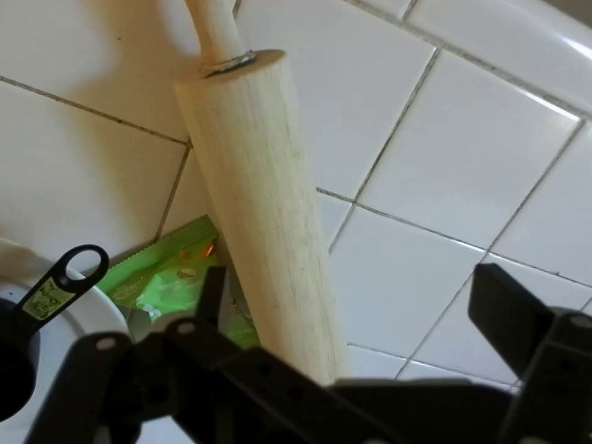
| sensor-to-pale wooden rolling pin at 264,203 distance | 23 cm. |
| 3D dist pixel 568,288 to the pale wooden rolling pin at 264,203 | 27 cm. |
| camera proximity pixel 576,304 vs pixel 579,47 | Pixel 579,47. |
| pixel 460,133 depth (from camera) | 28 cm. |
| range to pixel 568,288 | 36 cm. |
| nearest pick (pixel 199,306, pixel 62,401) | Pixel 62,401. |
